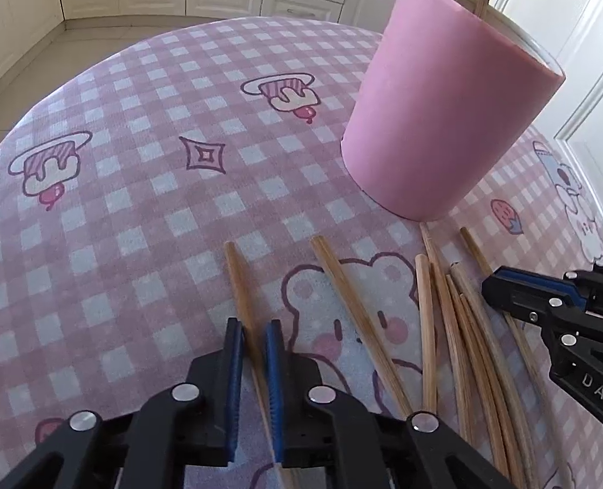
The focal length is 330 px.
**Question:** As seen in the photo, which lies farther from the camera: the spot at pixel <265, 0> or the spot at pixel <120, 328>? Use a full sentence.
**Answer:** As for the spot at pixel <265, 0> and the spot at pixel <120, 328>, the farther away is the spot at pixel <265, 0>.

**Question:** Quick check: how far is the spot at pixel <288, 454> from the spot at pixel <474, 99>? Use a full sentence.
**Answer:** From the spot at pixel <288, 454> to the spot at pixel <474, 99> it is 12.9 cm.

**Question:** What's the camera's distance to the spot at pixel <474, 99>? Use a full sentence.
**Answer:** The estimated depth of the spot at pixel <474, 99> from the camera is 10.6 cm.

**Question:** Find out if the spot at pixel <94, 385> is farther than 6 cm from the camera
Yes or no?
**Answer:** yes

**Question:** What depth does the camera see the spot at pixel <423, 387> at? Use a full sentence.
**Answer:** In camera coordinates, the spot at pixel <423, 387> has a depth of 13.0 cm.

